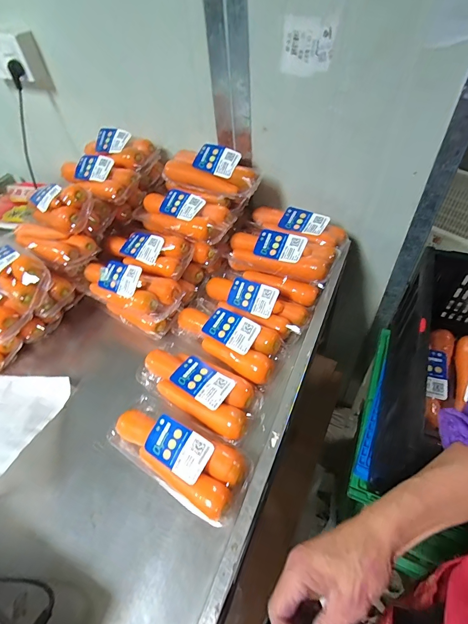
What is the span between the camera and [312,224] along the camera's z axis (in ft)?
2.391

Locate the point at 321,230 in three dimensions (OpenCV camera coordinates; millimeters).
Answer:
(181, -169, 706)

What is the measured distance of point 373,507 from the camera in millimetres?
306

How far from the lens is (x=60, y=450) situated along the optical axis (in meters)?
0.559

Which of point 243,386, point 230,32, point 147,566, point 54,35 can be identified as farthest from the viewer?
point 54,35

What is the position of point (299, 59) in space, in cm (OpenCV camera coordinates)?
(11.5, -44.3, 60.0)

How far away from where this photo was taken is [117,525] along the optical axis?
48.3cm

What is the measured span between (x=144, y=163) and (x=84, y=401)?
54.6 centimetres

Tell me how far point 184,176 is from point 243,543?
683mm

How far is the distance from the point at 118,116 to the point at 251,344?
2.420 feet

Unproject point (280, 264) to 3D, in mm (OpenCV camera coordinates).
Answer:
(91, -92, 669)

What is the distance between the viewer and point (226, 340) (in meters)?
0.602

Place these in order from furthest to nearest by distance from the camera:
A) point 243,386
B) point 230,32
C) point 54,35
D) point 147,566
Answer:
1. point 54,35
2. point 230,32
3. point 243,386
4. point 147,566

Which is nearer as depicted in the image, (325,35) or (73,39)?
(325,35)

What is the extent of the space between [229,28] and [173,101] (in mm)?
234

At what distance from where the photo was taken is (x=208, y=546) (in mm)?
454

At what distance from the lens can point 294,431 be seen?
871 millimetres

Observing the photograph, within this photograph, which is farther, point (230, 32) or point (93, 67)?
point (93, 67)

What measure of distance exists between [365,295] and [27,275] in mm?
807

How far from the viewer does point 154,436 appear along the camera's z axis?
51.3cm

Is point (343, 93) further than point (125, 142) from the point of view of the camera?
No

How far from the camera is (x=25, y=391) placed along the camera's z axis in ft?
2.062
